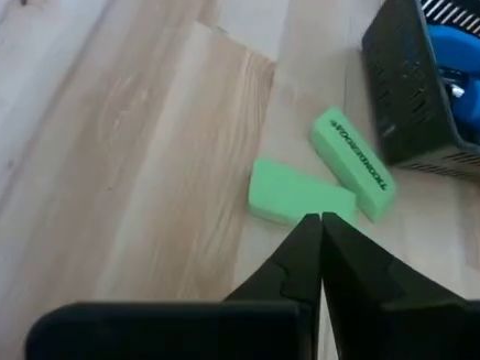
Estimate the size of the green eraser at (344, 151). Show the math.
Actual size ≈ 5.6 cm
Endpoints: (319, 118), (387, 207)
Size in the image = √((387 - 319)² + (207 - 118)²) = 112 px
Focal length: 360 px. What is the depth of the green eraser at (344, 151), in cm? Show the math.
Depth = focal length · actual size / size in the image = 360 · 5.6 / 112 = 18.0 cm
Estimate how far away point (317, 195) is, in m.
0.158
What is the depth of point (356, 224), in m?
0.175
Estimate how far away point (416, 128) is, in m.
0.172
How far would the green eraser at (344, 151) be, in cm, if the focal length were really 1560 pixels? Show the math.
Depth = focal length · actual size / size in the image = 1560 · 5.6 / 112 = 78.0 cm
